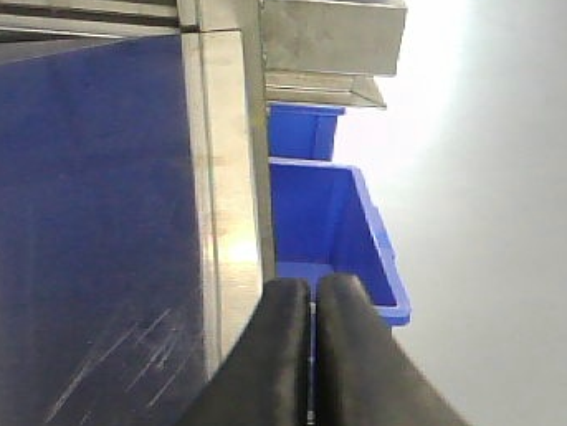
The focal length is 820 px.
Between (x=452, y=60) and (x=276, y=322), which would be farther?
(x=452, y=60)

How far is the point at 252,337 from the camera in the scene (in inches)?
3.93

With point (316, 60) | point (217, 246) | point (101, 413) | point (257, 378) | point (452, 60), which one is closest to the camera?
point (257, 378)

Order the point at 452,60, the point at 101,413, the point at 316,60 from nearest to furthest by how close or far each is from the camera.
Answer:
the point at 101,413
the point at 316,60
the point at 452,60

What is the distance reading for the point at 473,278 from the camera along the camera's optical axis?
5.276 ft

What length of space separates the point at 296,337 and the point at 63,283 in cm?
29.8

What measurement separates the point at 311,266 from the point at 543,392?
42.6cm

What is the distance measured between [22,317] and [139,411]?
0.262 feet

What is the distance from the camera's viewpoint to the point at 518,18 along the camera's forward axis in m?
2.776

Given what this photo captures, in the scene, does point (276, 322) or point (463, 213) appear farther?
point (463, 213)

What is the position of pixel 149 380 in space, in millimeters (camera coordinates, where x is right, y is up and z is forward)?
(-51, -64, 325)

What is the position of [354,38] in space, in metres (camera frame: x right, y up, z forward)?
(0.063, 0.154, 0.709)

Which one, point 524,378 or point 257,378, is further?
point 524,378

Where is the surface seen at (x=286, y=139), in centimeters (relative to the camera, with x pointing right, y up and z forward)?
(0.6, 12.1, 134.2)

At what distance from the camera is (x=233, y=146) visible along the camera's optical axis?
483 millimetres

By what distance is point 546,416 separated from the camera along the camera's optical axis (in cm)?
130.8

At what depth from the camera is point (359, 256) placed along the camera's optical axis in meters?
1.170

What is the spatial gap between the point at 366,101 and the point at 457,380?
0.746 m

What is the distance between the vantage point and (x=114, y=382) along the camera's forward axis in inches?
12.84

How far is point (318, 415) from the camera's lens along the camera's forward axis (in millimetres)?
111

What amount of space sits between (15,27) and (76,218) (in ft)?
0.950

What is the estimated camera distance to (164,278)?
380mm

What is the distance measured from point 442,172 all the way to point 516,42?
2.926ft
